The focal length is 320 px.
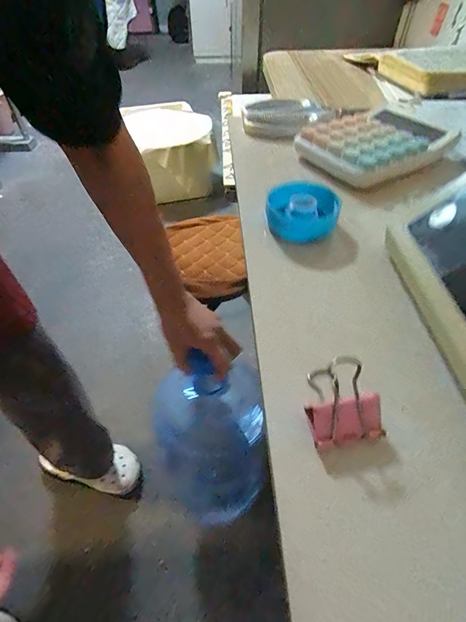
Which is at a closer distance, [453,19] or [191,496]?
[191,496]

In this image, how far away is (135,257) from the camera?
44.8cm

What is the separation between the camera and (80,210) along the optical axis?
91.88 inches

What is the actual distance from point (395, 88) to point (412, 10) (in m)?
1.640

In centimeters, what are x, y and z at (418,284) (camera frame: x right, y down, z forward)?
(10.8, -1.5, 19.0)

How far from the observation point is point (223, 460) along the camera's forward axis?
1.079 metres

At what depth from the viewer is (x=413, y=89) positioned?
49.5cm

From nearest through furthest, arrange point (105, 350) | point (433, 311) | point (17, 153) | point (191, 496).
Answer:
point (433, 311) → point (191, 496) → point (105, 350) → point (17, 153)

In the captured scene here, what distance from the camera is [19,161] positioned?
2.231 meters

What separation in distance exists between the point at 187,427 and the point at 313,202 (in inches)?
40.56

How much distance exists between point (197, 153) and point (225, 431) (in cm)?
142.8

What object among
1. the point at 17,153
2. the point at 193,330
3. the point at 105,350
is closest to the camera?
the point at 193,330

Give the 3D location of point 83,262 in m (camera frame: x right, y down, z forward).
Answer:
(-1.035, -0.336, 2.246)

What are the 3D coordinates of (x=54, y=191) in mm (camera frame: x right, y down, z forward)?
(-1251, -833, 2267)

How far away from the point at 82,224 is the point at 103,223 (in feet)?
0.470

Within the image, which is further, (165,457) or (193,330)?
(165,457)

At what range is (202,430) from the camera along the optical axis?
1117 mm

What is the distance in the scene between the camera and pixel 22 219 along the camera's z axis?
2.187 meters

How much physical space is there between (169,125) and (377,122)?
1.913 meters

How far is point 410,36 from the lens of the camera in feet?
5.396

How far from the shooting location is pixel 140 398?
1.187m

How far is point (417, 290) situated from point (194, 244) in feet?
2.137

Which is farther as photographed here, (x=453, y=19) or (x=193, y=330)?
(x=453, y=19)
